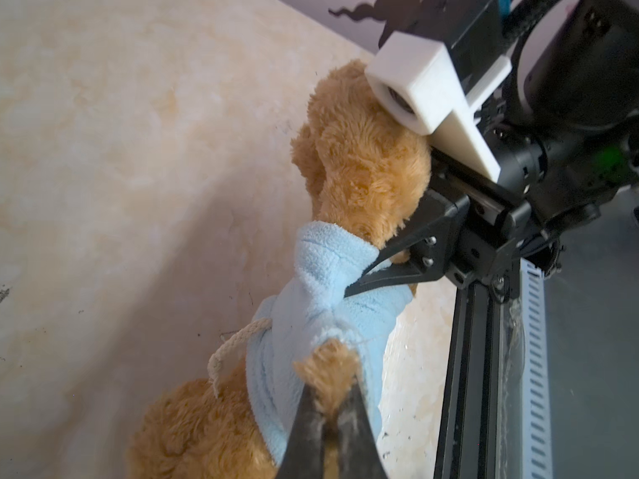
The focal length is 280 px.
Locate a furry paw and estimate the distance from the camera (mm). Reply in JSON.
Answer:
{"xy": [327, 362], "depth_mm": 85}

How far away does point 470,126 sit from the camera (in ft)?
0.401

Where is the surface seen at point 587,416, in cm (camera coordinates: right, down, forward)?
(32.2, 19.9, 33.2)

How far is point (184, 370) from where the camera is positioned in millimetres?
253

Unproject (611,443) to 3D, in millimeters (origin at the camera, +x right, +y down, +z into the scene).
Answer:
(344, 224, 326)

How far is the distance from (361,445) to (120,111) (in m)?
0.413

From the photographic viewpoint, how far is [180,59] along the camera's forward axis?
0.395 metres

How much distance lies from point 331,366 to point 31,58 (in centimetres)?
48.7

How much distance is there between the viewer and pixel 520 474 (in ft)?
0.942

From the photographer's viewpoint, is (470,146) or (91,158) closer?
(470,146)

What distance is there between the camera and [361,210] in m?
0.139

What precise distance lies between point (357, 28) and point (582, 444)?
71.1 cm

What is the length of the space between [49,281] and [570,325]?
603 mm

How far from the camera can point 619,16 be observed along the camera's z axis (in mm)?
115

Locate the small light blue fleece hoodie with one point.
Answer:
[312, 324]

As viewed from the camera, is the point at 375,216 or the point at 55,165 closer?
the point at 375,216

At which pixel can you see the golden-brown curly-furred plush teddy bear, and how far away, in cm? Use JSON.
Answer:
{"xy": [359, 167], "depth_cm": 13.7}

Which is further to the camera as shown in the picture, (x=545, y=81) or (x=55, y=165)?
(x=55, y=165)

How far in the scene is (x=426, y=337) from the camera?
1.064 ft

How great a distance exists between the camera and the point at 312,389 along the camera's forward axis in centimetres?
8.0
